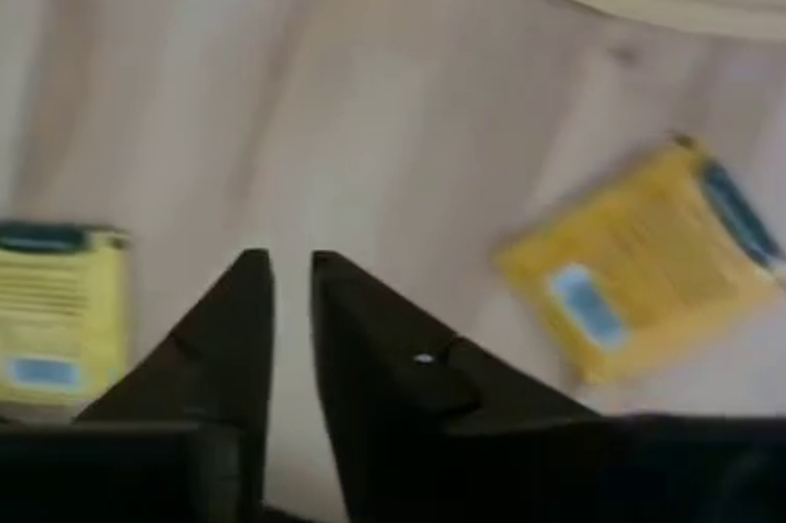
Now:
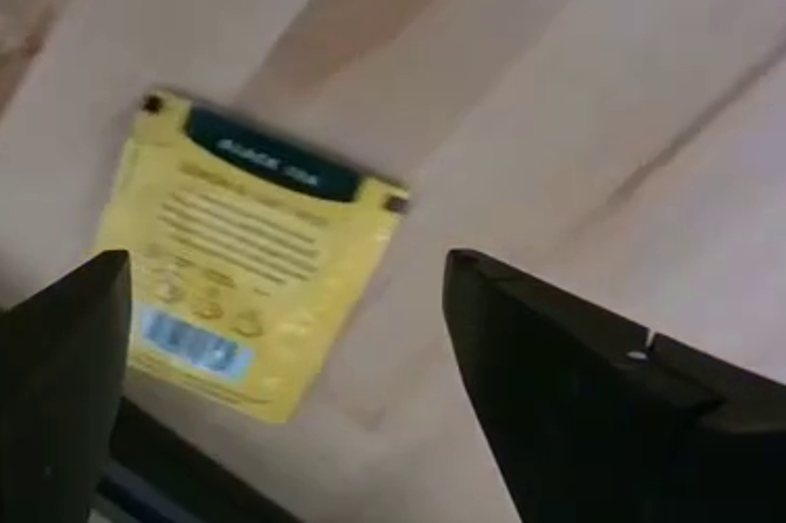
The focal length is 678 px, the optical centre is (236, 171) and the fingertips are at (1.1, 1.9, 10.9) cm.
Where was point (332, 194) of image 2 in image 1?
[79, 250]
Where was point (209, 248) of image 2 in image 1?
[26, 308]
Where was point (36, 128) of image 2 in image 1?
out of view
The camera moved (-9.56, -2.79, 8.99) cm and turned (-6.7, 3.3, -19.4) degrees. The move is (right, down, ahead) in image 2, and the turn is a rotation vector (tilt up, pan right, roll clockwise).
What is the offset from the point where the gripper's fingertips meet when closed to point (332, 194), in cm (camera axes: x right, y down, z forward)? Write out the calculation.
Same point in image 1: (79, 250)
Lens distortion: small
With the camera's turn undone = (79, 250) rotated by (6.7, -3.3, 19.4) degrees = (34, 109)
Shift in x = 34 − 332 = -298 px
Pixels from centre = 34 − 236 = -202 px
Depth = (focal length × move right − pixels from centre × move ahead) ÷ shift = (678 × (-9.56) − (-202) × 8.99) ÷ (-298) = (-6481.68 − (-1815.98)) ÷ (-298) = -4665.7 ÷ (-298) = 15.7 cm
Right of the camera = (x − centre x) × depth ÷ focal length = (332 − 236) × 15.7 ÷ 678 = 2.2 cm
Down from the camera = (y − centre y) × depth ÷ focal length = (194 − 171) × 15.7 ÷ 678 = 0.5 cm
From the fingertips = (right, down, depth) − fingertips = (2.2, 0.5, 15.7) − (1.1, 1.9, 10.9) = (1.1, -1.4, 4.8) cm
Between the fingers? no
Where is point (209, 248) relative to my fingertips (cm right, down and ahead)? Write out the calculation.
Same point in image 1: (26, 308)
Lens distortion: small
With the camera's turn undone = (26, 308) rotated by (6.7, -3.3, 19.4) degrees = (-35, 146)
Shift in x = -35 − 209 = -244 px
Pixels from centre = -35 − 236 = -271 px
Depth = (focal length × move right − pixels from centre × move ahead) ÷ shift = (678 × (-9.56) − (-271) × 8.99) ÷ (-244) = (-6481.68 − (-2436.29)) ÷ (-244) = -4045.39 ÷ (-244) = 16.6 cm
Right of the camera = (x − centre x) × depth ÷ focal length = (209 − 236) × 16.6 ÷ 678 = -0.7 cm
Down from the camera = (y − centre y) × depth ÷ focal length = (248 − 171) × 16.6 ÷ 678 = 1.9 cm
From the fingertips = (right, down, depth) − fingertips = (-0.7, 1.9, 16.6) − (1.1, 1.9, 10.9) = (-1.8, 0.0, 5.7) cm
Between the fingers? no
